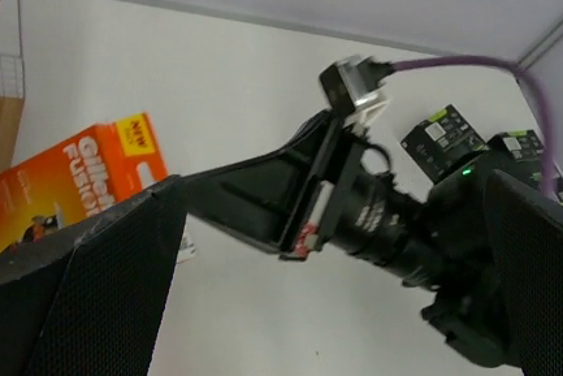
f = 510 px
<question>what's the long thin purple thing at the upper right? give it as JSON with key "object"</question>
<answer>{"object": "cable"}</answer>
<question>Please report the left/right offset of the box at 44,184 from the gripper.</question>
<answer>left: 0.172 m</answer>
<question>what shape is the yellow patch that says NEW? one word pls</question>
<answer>Rectangular</answer>
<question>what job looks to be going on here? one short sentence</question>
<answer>Robot grippers seem to be handling or picking up packaged products.</answer>
<question>Along the tool's pointing axis, how far past the tip is the box at 44,184?</question>
<answer>0.082 m</answer>
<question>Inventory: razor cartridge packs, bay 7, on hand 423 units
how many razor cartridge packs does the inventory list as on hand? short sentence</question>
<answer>There are 423 units on hand.</answer>
